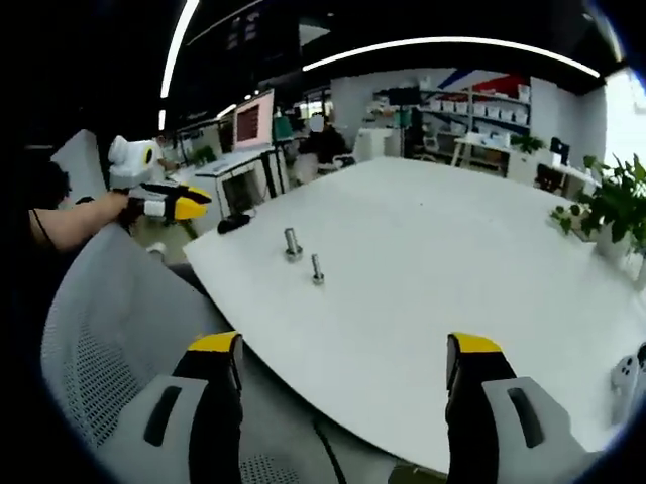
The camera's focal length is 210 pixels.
distance from camera to the thicker stud at (293, 244) (inches):
16.4
estimated 3D distance, the thicker stud at (293, 244) to point (366, 79) (inches):
243.2
camera-to-point (325, 312) distance (inches):
12.3
